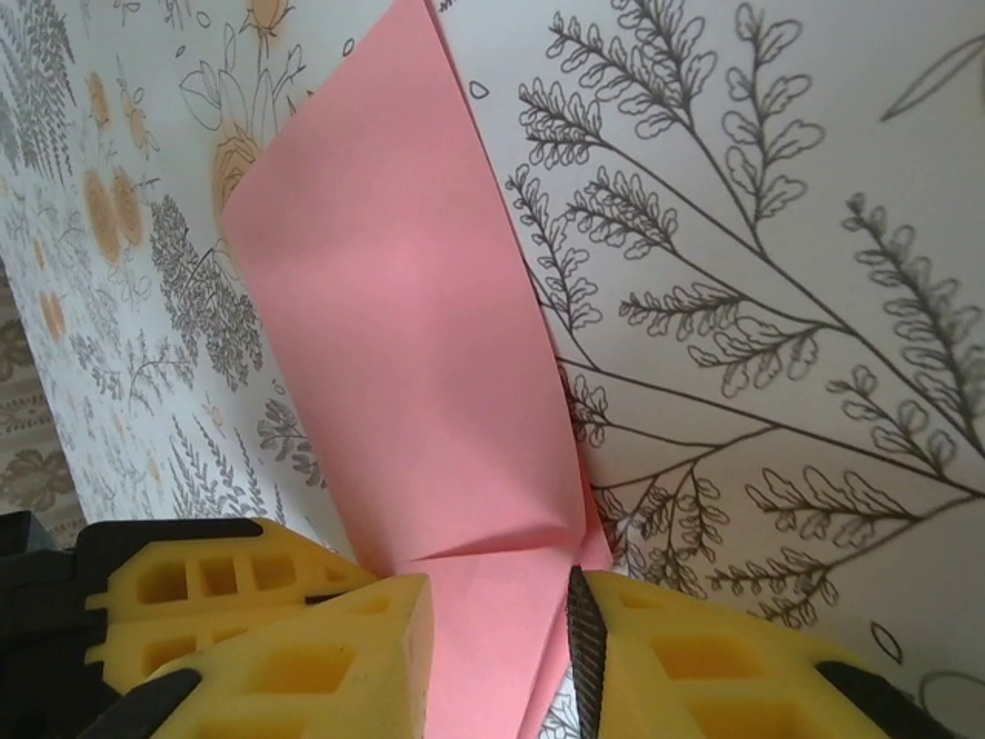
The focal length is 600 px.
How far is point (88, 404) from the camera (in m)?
0.403
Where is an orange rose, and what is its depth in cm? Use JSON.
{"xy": [97, 199], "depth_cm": 25.9}
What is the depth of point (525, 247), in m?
0.095
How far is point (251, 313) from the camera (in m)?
0.175
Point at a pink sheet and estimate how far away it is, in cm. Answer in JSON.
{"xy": [374, 242], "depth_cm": 12.1}
